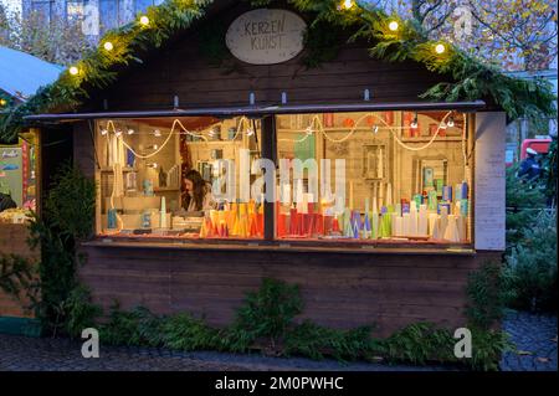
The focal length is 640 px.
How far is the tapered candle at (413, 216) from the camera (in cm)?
664.8
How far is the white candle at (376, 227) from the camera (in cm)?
665.6
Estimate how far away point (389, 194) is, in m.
7.039
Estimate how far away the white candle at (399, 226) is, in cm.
664.1
